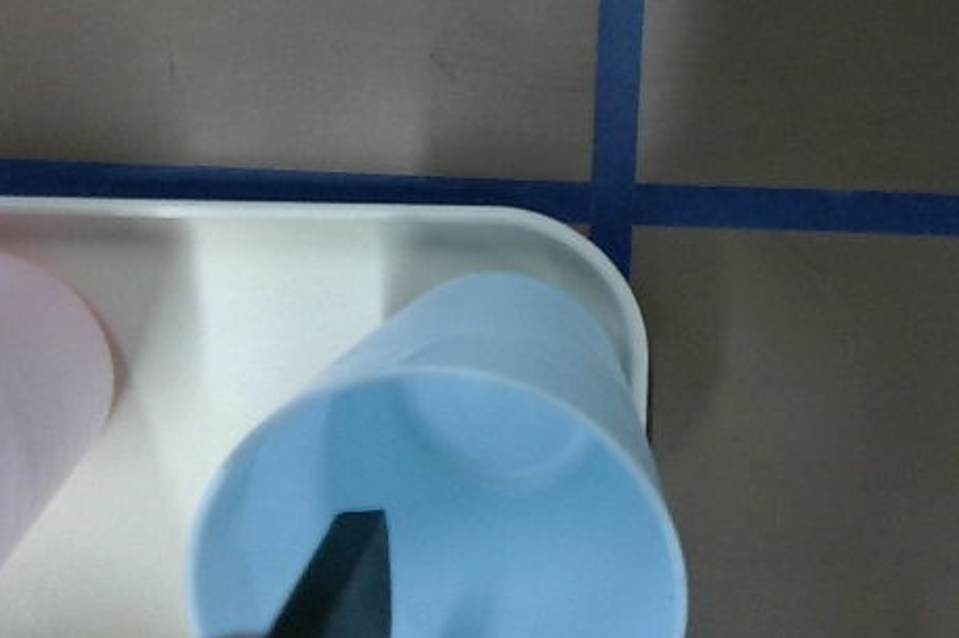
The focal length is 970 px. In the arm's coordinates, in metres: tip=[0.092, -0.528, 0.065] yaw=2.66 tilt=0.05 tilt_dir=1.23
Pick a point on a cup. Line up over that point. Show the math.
Cup: at (481, 422)
Spot straight below the gripper: (672, 372)
Gap right in the picture ≈ -0.045 m
Gap up in the picture ≈ -0.011 m
Picture right, in the arm's axes = (cos(yaw), sin(yaw)) = (cos(2.66), sin(2.66)) = (-0.886, 0.463)
Picture up, in the arm's axes = (-sin(yaw), cos(yaw)) = (-0.463, -0.886)
Move = gap right × picture right + gap up × picture up = -0.045 × (-0.886, 0.463) + (-0.011) × (-0.463, -0.886) = (0.045, -0.011) m
Goal = tip + move = (0.092, -0.528) + (0.045, -0.011) = (0.137, -0.539) m
Length of the move = √(0.045² + (-0.011)²) = 0.046 m
Lined up to begin with (within 0.02 m)? 0.046 ≥ 0.02, so no
